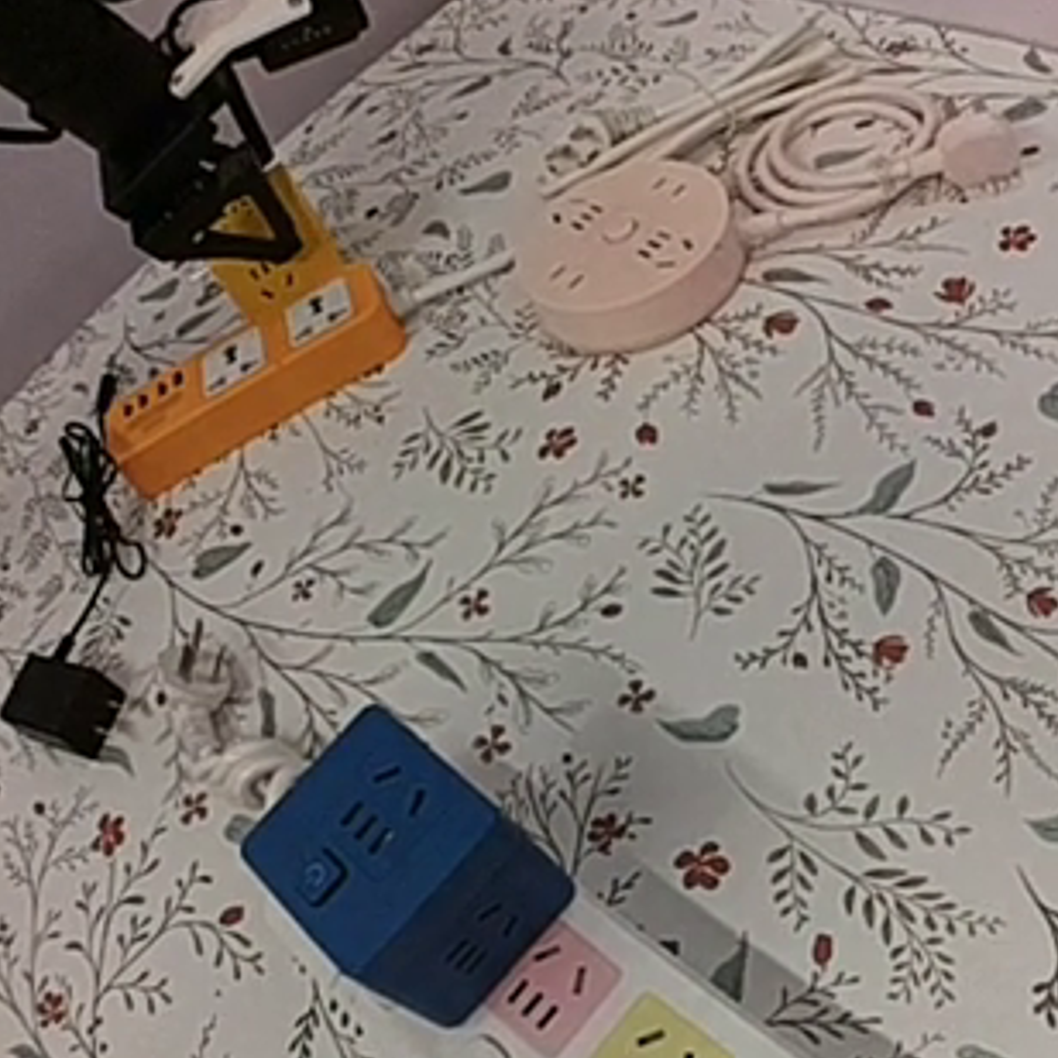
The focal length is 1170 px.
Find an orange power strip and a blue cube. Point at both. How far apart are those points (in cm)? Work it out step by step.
Orange power strip: pixel (286, 362), depth ≈ 52.0 cm
Blue cube: pixel (386, 853), depth ≈ 29.1 cm
Gap in the image plane ≈ 20.4 cm
Depth gap = 52.0 − 29.1 = 22.9 cm
Total distance = √(gap in the image plane² + depth gap²) = √(20.4² + 22.9²) = 30.7 cm
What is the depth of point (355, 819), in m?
0.299
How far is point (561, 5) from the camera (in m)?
0.708
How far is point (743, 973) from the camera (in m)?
0.338
